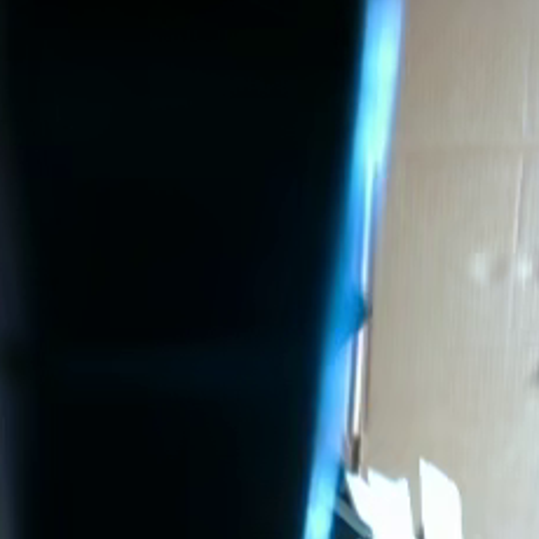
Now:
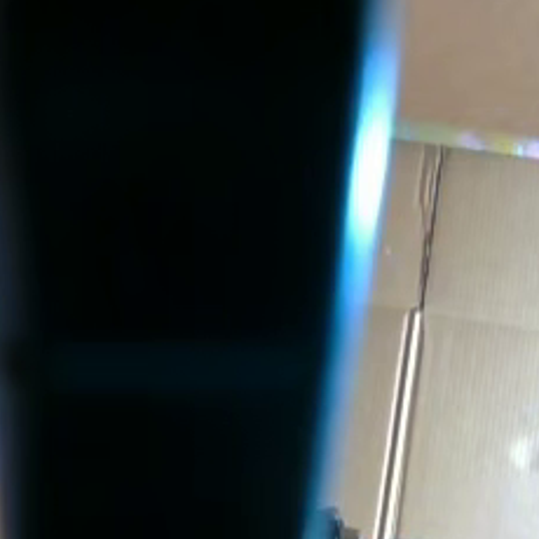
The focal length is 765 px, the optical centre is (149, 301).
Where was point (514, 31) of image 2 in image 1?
out of view
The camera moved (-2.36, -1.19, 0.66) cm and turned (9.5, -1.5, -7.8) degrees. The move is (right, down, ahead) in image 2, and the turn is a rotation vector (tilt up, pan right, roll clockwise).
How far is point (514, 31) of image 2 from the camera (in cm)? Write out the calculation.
Same point in image 1: out of view, so can't triangulate
Depth by eye ~ 65.5 cm
